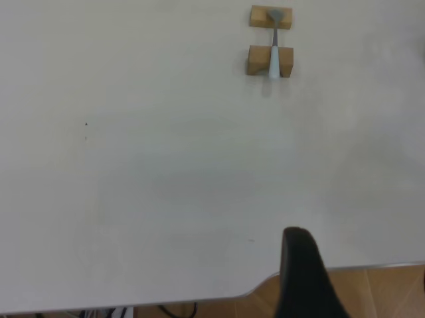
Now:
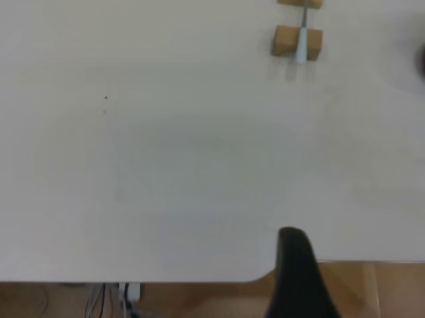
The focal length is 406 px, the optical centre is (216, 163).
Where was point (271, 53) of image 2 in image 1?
[246, 73]
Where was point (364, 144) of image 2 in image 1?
[343, 153]
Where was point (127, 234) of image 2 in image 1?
[109, 257]
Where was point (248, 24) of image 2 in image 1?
[222, 47]
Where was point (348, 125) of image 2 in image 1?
[326, 136]
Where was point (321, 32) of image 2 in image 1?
[291, 49]
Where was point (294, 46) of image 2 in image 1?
[267, 64]
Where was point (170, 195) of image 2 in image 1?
[153, 214]
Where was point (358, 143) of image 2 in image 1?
[337, 152]
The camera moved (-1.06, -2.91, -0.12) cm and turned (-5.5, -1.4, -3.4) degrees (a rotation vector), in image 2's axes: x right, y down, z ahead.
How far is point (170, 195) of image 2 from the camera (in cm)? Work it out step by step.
In image 1: (153, 214)
Lens distortion: small
Without the rotation = (153, 214) rotated by (5.5, 1.4, 3.4) degrees = (162, 171)
Disparity in y = 171 - 195 = -24 px
Pixels from centre = 171 - 163 = 8 px
Depth = (focal length * move down - pixels from centre * move ahead) / disparity = (406 * (-2.91) - 8 * (-0.12)) / (-24) = (-1181.46 - (-0.96)) / (-24) = -1180.5 / (-24) = 49.2 cm
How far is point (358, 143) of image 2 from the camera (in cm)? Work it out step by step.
In image 1: (337, 152)
Lens distortion: small
Without the rotation = (337, 152) rotated by (5.5, 1.4, 3.4) degrees = (350, 120)
Disparity in y = 120 - 143 = -23 px
Pixels from centre = 120 - 163 = -43 px
Depth = (focal length * move down - pixels from centre * move ahead) / disparity = (406 * (-2.91) - (-43) * (-0.12)) / (-23) = (-1181.46 - 5.16) / (-23) = -1186.62 / (-23) = 51.6 cm
